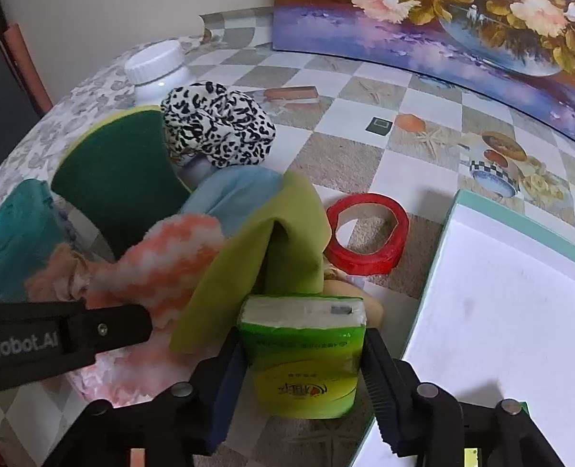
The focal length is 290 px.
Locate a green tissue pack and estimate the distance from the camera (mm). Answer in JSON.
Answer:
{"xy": [303, 359], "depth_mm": 101}

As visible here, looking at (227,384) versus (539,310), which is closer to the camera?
(227,384)

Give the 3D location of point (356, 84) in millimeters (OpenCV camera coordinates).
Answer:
(75, -170, 296)

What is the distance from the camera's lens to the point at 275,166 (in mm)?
233

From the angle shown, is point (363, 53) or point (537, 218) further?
point (363, 53)

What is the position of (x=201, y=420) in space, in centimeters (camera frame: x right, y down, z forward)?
(-2.4, 5.0, 6.5)

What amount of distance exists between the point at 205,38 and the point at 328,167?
0.43 metres

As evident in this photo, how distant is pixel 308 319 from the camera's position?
0.10 m

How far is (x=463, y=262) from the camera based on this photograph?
0.17 meters

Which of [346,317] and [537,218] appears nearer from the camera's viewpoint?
[346,317]

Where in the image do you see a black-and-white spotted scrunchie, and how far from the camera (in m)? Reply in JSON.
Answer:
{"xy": [219, 124], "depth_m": 0.183}

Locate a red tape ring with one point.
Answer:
(368, 231)

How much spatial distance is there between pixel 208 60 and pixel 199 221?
0.38 meters

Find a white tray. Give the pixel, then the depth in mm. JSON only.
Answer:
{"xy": [519, 310], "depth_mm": 141}

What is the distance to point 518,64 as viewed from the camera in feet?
0.75

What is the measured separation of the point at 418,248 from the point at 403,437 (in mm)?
140

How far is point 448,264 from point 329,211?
0.08 metres

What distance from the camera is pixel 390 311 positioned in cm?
15.8

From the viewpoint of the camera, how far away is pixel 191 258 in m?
0.13

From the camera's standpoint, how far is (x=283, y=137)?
0.829ft

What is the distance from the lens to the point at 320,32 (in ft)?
1.08
